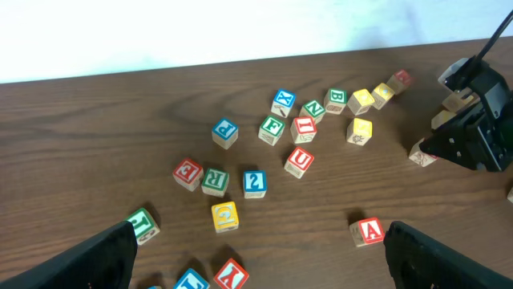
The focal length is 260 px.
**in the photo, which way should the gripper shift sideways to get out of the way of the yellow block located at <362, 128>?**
left

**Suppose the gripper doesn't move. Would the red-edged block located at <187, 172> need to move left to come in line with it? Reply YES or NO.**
NO

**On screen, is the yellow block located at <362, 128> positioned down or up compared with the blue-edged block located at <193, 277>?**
up

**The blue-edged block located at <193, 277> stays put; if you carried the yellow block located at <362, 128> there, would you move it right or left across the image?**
left

